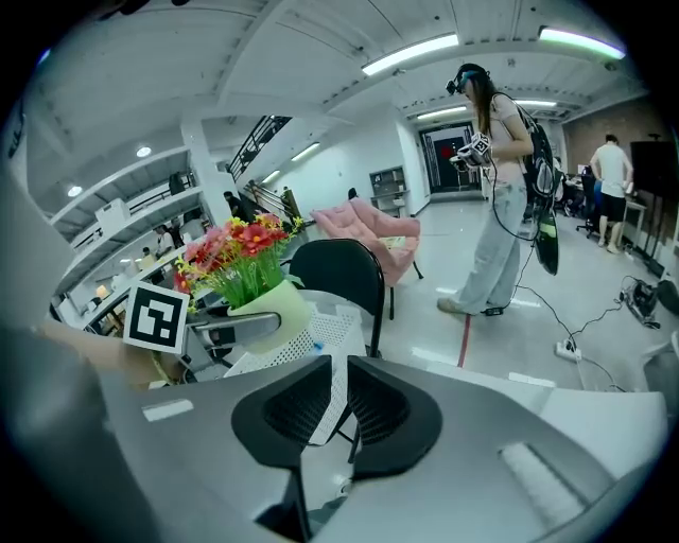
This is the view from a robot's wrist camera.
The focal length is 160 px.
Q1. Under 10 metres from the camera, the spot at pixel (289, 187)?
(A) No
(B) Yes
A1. (B) Yes

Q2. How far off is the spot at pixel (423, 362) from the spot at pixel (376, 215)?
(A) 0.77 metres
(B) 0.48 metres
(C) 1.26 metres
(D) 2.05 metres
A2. (C) 1.26 metres

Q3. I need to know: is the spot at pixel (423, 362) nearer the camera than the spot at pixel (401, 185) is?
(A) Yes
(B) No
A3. (A) Yes

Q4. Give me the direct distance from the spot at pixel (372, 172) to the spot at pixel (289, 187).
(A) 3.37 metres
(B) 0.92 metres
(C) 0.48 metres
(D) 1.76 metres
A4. (A) 3.37 metres

